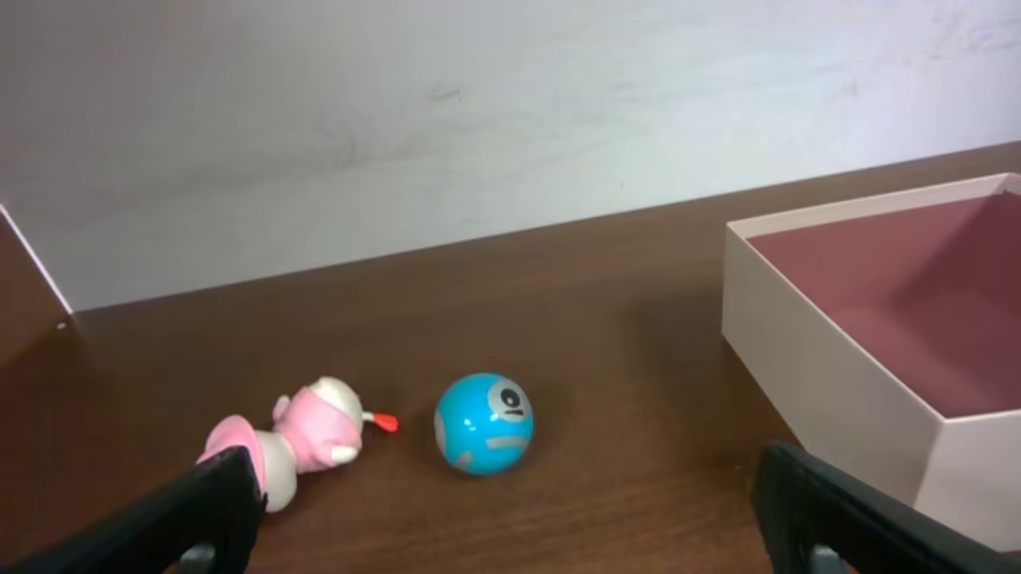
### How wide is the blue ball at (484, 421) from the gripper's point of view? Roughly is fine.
6 cm

